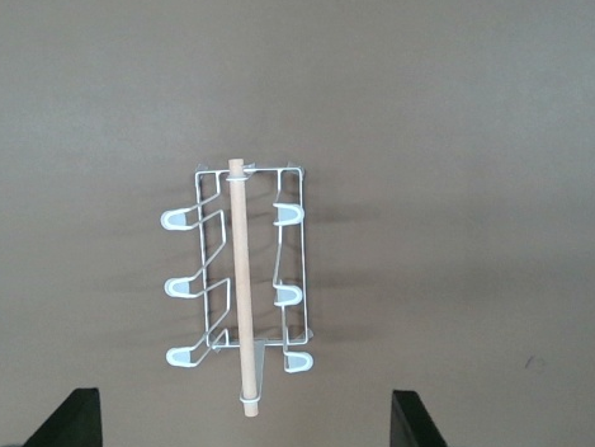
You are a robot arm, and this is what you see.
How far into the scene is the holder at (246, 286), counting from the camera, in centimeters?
45.8 centimeters.
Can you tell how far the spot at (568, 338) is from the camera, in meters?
0.658 meters.
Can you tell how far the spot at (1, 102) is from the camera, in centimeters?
59.8 centimeters.
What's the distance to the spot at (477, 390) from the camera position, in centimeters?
66.5 centimeters.
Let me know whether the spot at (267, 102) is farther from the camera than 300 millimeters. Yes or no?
Yes.
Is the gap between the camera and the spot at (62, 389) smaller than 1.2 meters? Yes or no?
Yes.
